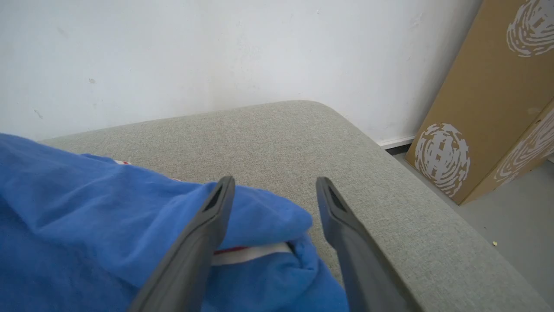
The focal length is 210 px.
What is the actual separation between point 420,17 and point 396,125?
0.33 meters

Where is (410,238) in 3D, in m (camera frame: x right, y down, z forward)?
(0.125, 0.076, 0.193)

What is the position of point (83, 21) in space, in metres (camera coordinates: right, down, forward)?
(-0.312, -0.219, 0.334)

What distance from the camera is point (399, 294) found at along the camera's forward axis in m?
0.05

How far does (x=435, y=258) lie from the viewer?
0.18m

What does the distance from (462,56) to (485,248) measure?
1.832ft

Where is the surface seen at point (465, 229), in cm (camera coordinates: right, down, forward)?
(19.3, 7.4, 20.8)

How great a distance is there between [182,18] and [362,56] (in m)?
0.41

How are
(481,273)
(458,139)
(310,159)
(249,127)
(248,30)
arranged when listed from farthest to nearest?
(458,139)
(248,30)
(249,127)
(310,159)
(481,273)

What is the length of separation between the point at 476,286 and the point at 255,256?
182mm

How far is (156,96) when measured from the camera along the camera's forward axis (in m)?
0.44

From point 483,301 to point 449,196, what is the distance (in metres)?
0.61

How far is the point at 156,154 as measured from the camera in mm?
268

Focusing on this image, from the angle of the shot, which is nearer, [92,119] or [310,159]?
[310,159]

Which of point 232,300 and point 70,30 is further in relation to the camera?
point 70,30

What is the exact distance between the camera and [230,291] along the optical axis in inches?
5.34

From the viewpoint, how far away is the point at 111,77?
398mm

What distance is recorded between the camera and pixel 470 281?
0.17 meters

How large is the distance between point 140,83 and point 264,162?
0.33 m

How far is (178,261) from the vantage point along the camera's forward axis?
0.211ft

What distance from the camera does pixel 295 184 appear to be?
233mm

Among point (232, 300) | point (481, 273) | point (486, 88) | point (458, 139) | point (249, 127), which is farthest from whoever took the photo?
point (458, 139)
